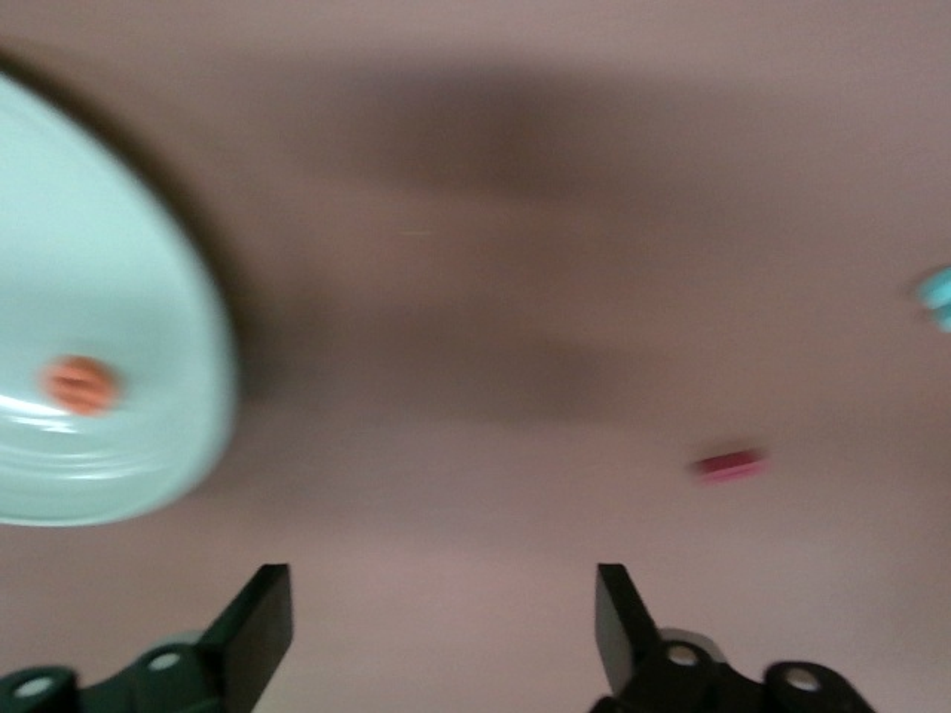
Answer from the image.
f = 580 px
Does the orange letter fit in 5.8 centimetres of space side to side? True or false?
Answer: true
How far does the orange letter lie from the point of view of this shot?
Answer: The depth at the orange letter is 23.4 centimetres.
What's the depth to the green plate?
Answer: From the viewpoint of this photo, the green plate is 20.5 centimetres away.
